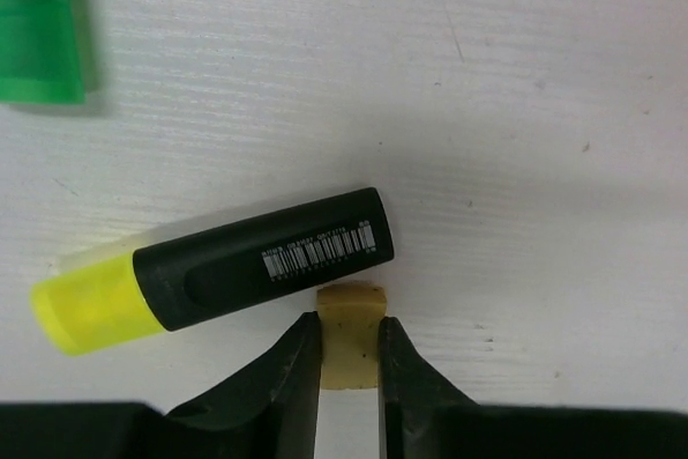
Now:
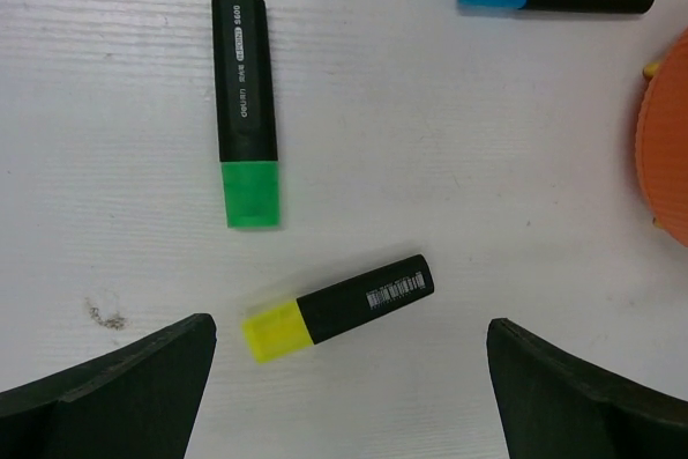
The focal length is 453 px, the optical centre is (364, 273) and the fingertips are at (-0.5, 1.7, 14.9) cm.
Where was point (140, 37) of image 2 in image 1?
out of view
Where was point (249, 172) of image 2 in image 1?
out of view
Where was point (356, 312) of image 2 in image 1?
[243, 285]
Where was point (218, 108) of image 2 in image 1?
out of view
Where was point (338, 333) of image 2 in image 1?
[212, 317]
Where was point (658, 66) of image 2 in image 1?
out of view
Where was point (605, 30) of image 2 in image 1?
out of view
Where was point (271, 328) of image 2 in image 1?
[85, 301]
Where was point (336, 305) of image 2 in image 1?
[205, 271]
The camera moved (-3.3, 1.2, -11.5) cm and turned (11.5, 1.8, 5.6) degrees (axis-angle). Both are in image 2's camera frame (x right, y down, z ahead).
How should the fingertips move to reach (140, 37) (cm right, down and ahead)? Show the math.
Match in image 1: out of view, so can't triangulate
Estimated depth ≈ 20.5 cm
Right of the camera ≈ -10.3 cm
Down from the camera ≈ -10.8 cm
From the fingertips = (right, down, depth) - fingertips = (-10.3, -10.8, 20.5) - (-0.5, 1.7, 14.9) = (-9.8, -12.5, 5.6) cm
Would closing now pinch that exact spot? no
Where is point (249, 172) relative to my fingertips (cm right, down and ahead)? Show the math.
Match in image 1: out of view, so can't triangulate
Estimated depth ≈ 21.3 cm
Right of the camera = (x - centre x) · depth / focal length = (249 - 364) · 21.3 / 453 = -5.4 cm
Down from the camera = (y - centre y) · depth / focal length = (172 - 273) · 21.3 / 453 = -4.7 cm
From the fingertips = (right, down, depth) - fingertips = (-5.4, -4.7, 21.3) - (-0.5, 1.7, 14.9) = (-4.9, -6.4, 6.4) cm
Would closing now pinch that exact spot? no
